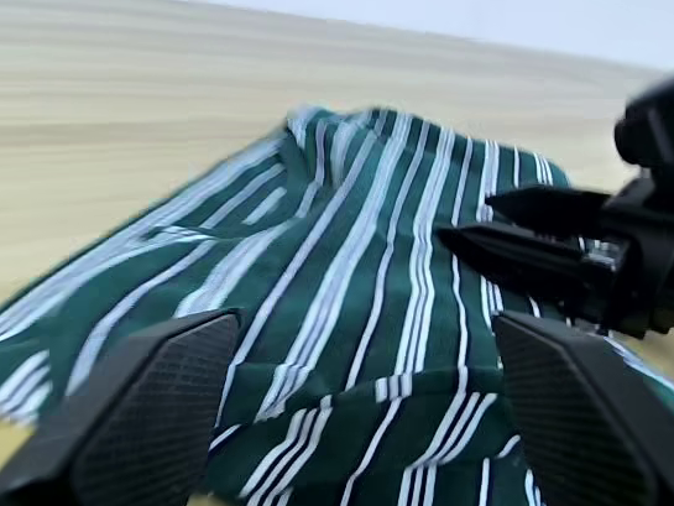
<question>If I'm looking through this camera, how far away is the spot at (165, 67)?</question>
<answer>About 35.0 cm from the camera.</answer>
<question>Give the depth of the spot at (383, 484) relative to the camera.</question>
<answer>It's about 10.8 cm away.</answer>
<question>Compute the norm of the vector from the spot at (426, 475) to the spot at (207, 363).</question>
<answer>Around 7.8 cm, point to point.</answer>
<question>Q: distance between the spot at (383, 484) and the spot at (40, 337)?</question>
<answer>The distance is about 12.0 cm.</answer>
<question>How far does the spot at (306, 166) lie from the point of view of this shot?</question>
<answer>25.2 cm from the camera.</answer>
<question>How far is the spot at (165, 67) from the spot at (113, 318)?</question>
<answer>It's about 29.4 cm.</answer>
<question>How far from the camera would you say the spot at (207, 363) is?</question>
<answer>Looks like 8.3 cm.</answer>
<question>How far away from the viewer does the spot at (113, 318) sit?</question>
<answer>13.4 cm or so.</answer>
